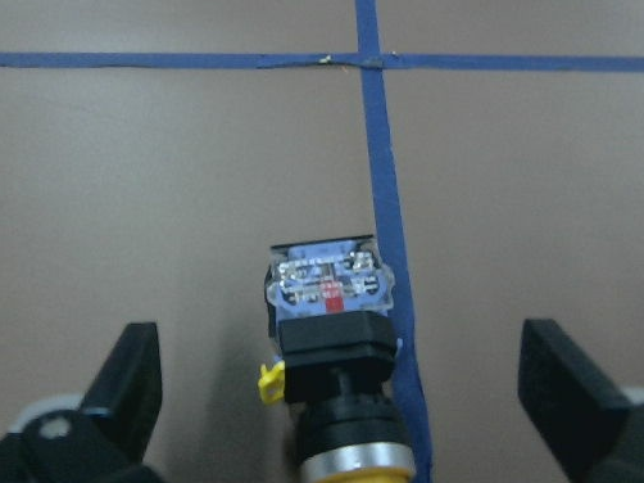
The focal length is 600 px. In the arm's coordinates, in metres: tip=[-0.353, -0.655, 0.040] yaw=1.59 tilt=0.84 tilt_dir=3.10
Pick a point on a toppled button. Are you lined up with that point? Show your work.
Toppled button: pixel (334, 332)
Going straight down, the gripper lands at: (338, 339)
Error right in the picture ~ -0.001 m
Error up in the picture ~ 0.003 m
Picture right, in the arm's axes = (cos(yaw), sin(yaw)) = (cos(1.59), sin(1.59)) = (-0.019, 1.000)
Picture up, in the arm's axes = (-sin(yaw), cos(yaw)) = (-1.000, -0.019)
Move = error right * picture right + error up * picture up = -0.001 * (-0.019, 1.000) + 0.003 * (-1.000, -0.019) = (-0.003, -0.001) m
Target = tip + move = (-0.353, -0.655) + (-0.003, -0.001) = (-0.356, -0.656) m
Distance to move = sqrt((-0.003)**2 + (-0.001)**2) = 0.003 m
Lined up (within 0.02 m)? 0.003 < 0.02, so yes
